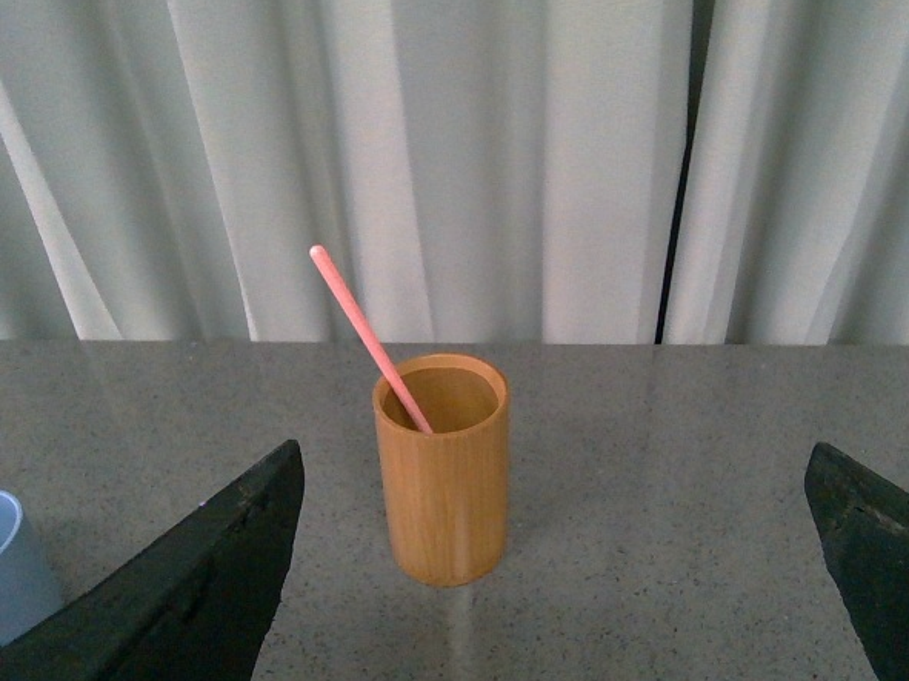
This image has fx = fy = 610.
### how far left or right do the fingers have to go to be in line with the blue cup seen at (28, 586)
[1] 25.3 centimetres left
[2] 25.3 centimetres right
1

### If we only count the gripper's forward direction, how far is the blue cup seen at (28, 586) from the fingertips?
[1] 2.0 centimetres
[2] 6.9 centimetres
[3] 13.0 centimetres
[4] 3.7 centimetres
3

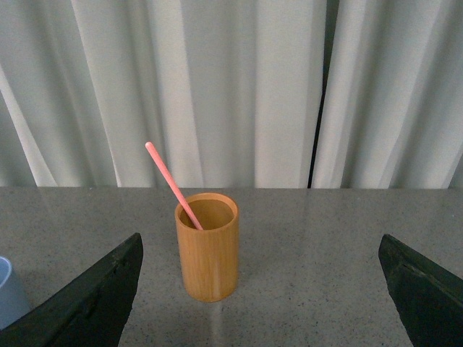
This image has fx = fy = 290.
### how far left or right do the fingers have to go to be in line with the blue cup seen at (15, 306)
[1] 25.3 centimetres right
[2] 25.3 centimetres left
2

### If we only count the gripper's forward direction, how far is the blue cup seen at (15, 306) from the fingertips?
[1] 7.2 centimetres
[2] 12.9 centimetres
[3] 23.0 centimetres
2

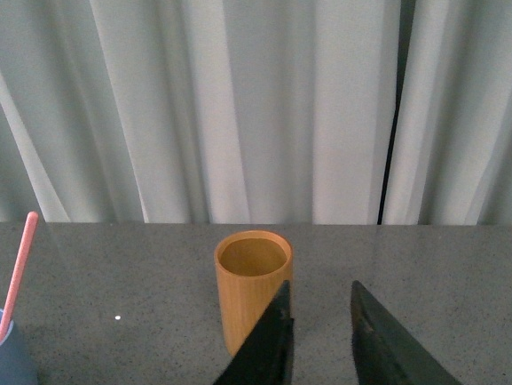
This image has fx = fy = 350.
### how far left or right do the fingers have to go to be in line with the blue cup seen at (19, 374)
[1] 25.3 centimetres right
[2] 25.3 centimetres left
2

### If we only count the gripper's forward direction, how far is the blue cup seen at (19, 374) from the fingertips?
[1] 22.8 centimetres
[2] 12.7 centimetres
2

